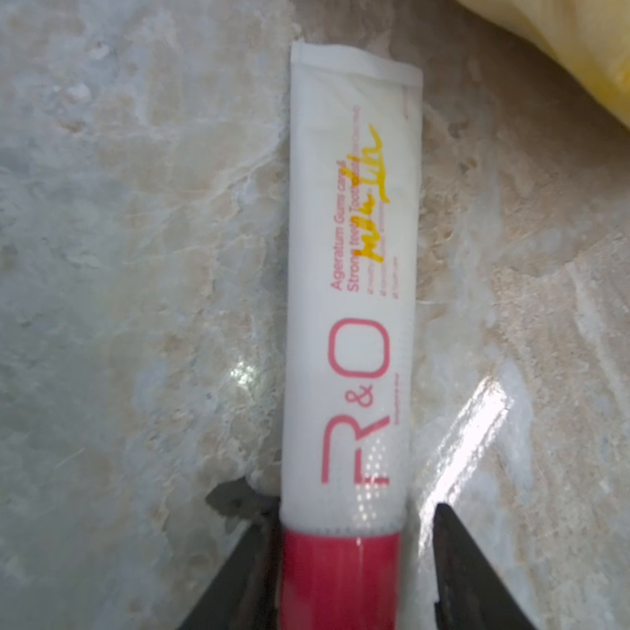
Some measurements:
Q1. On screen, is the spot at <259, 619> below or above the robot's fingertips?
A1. below

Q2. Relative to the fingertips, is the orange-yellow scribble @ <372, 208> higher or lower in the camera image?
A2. higher

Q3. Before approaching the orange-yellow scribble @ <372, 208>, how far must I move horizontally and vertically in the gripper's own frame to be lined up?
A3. right: 0.3 cm / up: 6.5 cm

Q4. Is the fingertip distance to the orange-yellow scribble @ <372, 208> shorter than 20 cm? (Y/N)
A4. Y

